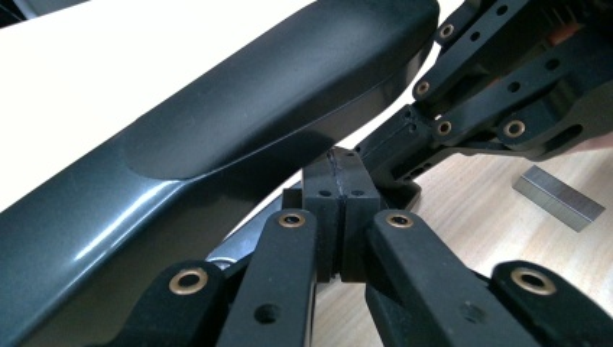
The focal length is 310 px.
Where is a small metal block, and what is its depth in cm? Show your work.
Location: (558, 197)
Edges: (549, 211), (566, 185)
Apparent span = √((566 - 549)² + (211 - 185)²) = 31 px
True span ≈ 1.5 cm
Distance = focal length × true span / apparent span = 310 × 1.5 / 31 = 15.0 cm
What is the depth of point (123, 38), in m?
0.303
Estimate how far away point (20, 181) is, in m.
0.189
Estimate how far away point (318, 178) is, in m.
0.086
